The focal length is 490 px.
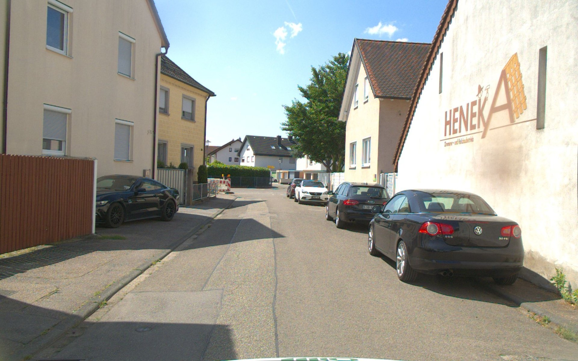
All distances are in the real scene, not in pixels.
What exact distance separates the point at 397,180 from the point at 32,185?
12.5 meters

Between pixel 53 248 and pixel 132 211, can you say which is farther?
pixel 132 211

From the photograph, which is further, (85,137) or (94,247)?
(85,137)

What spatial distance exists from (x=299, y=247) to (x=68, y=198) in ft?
16.4

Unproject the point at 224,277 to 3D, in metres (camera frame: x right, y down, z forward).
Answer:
(-1.05, 1.45, 7.36)

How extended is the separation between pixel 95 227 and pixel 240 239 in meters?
3.39

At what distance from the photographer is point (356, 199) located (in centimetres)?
1482

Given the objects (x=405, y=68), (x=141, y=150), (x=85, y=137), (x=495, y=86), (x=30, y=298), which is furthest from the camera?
(x=405, y=68)

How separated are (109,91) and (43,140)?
11.3ft

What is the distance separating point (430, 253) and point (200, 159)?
26692mm

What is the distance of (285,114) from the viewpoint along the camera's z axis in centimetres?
4216

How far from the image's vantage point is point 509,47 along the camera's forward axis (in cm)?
884

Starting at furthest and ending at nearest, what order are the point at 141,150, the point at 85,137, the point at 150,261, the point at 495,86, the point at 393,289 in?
the point at 141,150 → the point at 85,137 → the point at 495,86 → the point at 150,261 → the point at 393,289

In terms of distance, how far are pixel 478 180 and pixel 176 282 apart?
6396mm

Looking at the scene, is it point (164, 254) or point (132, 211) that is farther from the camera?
point (132, 211)

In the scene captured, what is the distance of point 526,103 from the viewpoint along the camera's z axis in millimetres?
8170

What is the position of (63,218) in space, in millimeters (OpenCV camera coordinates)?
(-4725, 808, 9962)

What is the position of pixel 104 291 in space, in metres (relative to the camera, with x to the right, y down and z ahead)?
(-2.48, 1.43, 6.39)

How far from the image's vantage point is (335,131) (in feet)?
122

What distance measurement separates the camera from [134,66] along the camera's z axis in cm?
1798

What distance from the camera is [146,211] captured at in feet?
46.9

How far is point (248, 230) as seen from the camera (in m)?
14.0

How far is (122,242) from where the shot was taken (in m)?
10.8
